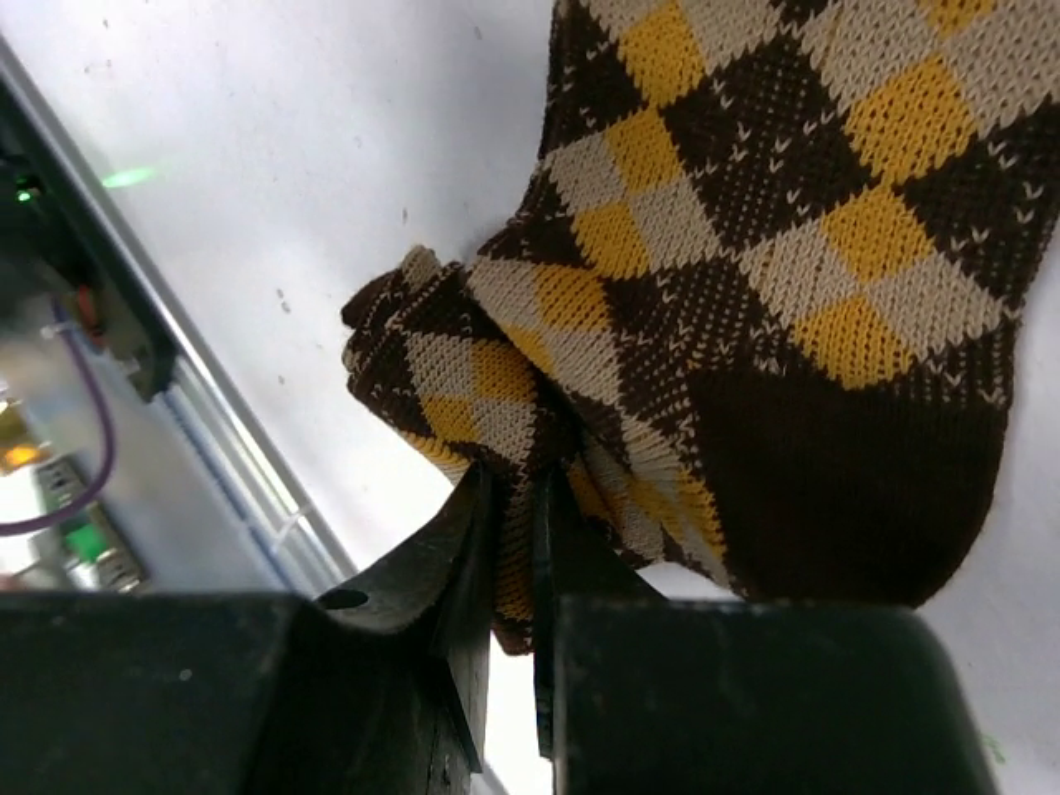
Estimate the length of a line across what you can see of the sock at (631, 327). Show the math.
Real size ≈ 11.9 cm
Edge pixels: (350, 327), (1019, 327)
Apparent size = 1019 - 350 = 669 px
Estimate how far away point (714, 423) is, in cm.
11.0
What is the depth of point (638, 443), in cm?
11.4
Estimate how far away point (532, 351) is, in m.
0.120
